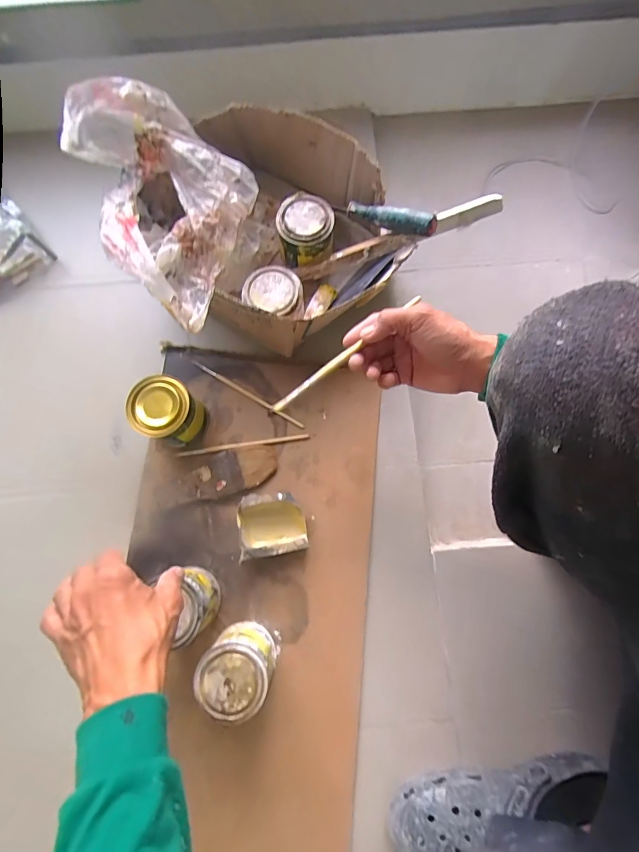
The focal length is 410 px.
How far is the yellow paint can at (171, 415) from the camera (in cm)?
50.1
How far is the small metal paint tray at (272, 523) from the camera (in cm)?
49.5
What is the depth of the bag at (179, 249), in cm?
46.0
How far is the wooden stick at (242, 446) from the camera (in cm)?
52.8
